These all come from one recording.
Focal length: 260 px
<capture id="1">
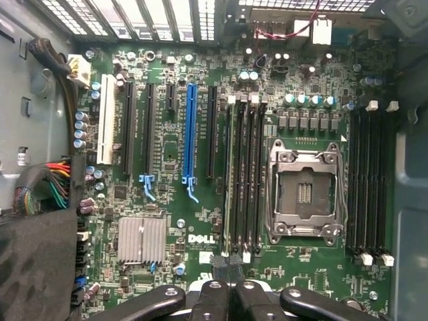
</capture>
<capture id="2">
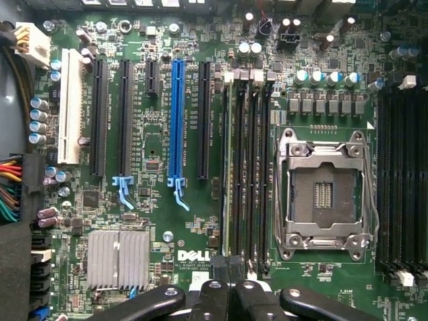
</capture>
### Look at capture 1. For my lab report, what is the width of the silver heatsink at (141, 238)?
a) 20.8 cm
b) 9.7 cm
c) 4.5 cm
c) 4.5 cm

